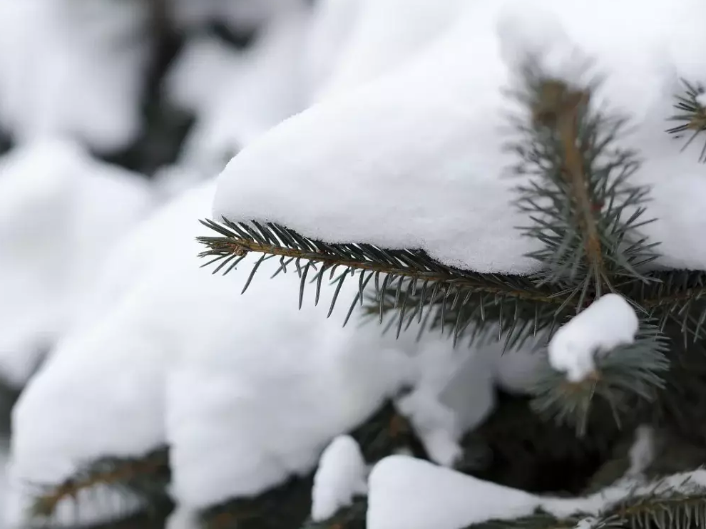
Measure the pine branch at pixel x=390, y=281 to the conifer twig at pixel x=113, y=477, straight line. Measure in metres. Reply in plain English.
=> The pine branch at pixel x=390, y=281 and the conifer twig at pixel x=113, y=477 sit about 0.188 meters from each other.
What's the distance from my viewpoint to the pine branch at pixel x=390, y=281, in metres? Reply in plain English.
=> Along the camera's viewing axis, the pine branch at pixel x=390, y=281 is 0.325 meters out.
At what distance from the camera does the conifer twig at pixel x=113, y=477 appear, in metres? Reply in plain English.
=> The camera is separated from the conifer twig at pixel x=113, y=477 by 0.413 meters.
